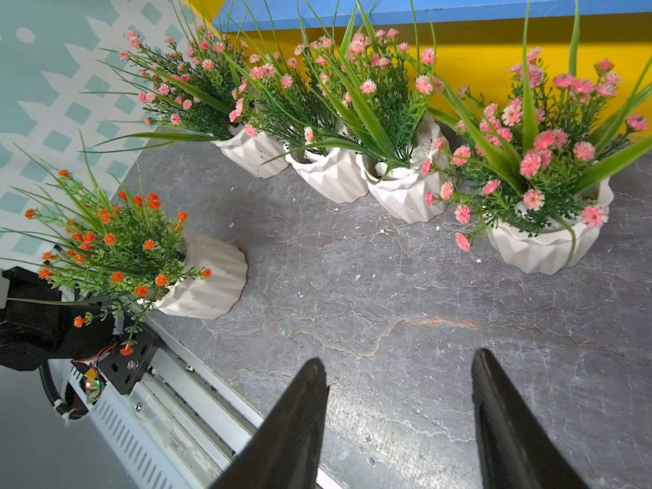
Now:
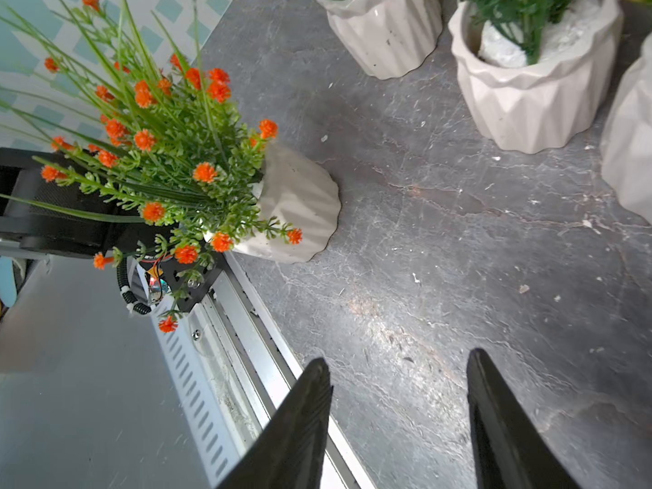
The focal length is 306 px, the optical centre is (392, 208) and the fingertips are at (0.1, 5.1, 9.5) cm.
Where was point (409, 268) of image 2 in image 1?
[296, 290]
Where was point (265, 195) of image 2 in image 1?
[187, 264]
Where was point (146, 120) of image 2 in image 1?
[107, 230]
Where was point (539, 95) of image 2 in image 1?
[330, 173]
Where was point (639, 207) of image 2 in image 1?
[396, 215]
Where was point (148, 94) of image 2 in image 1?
[108, 216]
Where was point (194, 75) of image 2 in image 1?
[138, 200]
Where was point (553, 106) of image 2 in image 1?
[339, 176]
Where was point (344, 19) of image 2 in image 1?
[230, 149]
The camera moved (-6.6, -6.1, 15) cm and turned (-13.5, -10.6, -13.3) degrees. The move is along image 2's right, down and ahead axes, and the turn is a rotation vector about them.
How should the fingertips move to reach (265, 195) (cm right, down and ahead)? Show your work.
Same point in image 1: (187, 264)
Lens distortion: small, but non-square pixels can throw off triangulation
Depth ≈ 21.4 cm
Right of the camera = (x - centre x) × depth / focal length = (265 - 392) × 21.4 / 306 = -8.9 cm
Down from the camera = (y - centre y) × depth / focal length = (195 - 208) × 21.4 / 306 = -0.9 cm
Offset = (right, down, depth) - fingertips = (-8.9, -0.9, 21.4) - (0.1, 5.1, 9.5) = (-9.0, -6.0, 11.9) cm
Would the fingertips close on that exact spot? no
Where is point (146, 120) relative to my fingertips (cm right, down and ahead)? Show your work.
Same point in image 1: (107, 230)
Lens distortion: small
With the camera's turn undone = (107, 230) rotated by (13.5, 10.6, 13.3) degrees = (201, 106)
Disparity in x = 201 - 146 = 55 px
Pixels from centre = 201 - 392 = -191 px
Depth = (focal length × move right - pixels from centre × move ahead) / disparity = (306 × (-6.6) - (-191) × 15) / 55 = (-2019.6 - (-2865)) / 55 = 845.4 / 55 = 15.4 cm
Right of the camera ≈ -12.4 cm
Down from the camera ≈ -4.1 cm
Offset = (right, down, depth) - fingertips = (-12.4, -4.1, 15.4) - (0.1, 5.1, 9.5) = (-12.5, -9.2, 5.9) cm
Would the fingertips close on that exact spot? no
